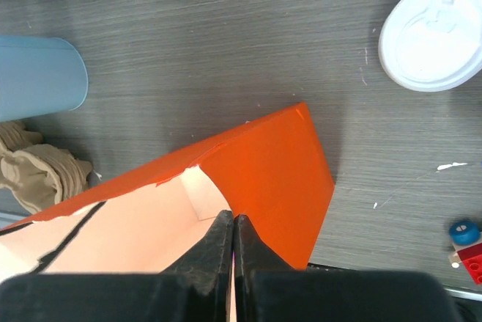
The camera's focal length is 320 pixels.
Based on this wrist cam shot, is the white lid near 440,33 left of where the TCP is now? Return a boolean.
false
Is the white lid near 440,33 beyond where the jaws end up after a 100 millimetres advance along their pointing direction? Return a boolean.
true
